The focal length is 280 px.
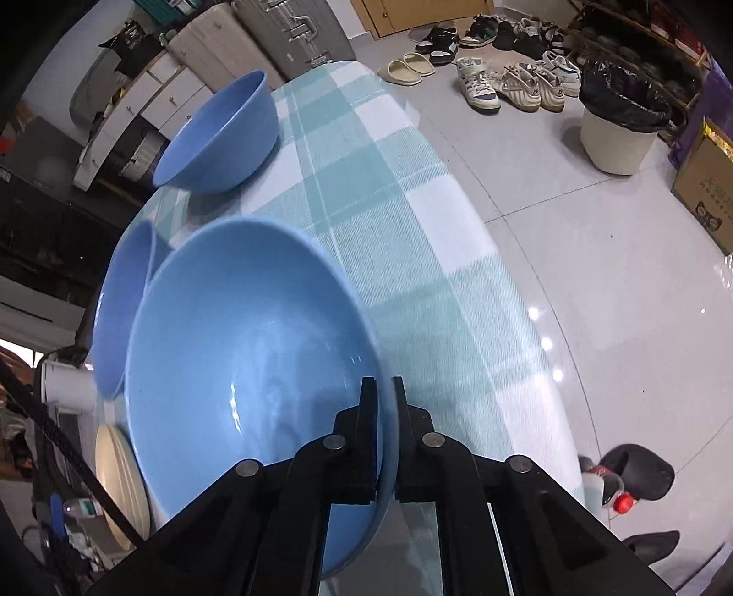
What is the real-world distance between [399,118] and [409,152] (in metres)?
0.055

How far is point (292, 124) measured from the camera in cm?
27.1

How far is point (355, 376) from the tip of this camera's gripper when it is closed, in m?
0.026

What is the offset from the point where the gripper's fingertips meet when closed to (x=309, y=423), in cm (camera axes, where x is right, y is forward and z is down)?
(-4.3, 2.7, 2.6)

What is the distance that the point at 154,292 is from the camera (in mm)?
125

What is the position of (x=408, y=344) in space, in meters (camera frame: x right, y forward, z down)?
(0.017, 0.165, 0.015)

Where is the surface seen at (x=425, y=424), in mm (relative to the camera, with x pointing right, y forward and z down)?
(15, 83, 34)

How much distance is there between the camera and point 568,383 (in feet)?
1.600

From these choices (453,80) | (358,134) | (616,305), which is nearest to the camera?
(358,134)

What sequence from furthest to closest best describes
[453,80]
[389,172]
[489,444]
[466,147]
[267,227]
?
[453,80] → [466,147] → [389,172] → [489,444] → [267,227]

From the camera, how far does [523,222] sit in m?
0.596

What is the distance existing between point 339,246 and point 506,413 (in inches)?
6.11

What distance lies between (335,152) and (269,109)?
0.272ft

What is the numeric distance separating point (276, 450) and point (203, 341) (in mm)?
84

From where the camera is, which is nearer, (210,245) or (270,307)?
(210,245)

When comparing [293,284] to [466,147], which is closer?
[293,284]

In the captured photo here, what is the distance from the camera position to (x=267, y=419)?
0.537 feet

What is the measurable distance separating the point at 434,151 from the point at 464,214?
6.9 cm

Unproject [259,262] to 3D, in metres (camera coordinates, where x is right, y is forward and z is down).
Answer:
(-0.062, 0.135, -0.029)

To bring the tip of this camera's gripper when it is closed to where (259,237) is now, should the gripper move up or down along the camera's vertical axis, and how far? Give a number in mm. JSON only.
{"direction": "up", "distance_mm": 73}

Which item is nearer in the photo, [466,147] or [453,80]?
[466,147]

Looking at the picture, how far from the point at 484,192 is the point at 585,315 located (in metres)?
0.395

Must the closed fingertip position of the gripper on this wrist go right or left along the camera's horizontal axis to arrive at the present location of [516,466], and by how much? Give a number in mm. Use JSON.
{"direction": "right", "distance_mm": 35}

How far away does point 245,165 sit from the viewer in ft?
0.753

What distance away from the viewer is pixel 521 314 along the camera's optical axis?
147 millimetres

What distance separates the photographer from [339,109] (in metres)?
0.250

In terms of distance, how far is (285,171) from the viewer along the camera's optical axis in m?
0.245
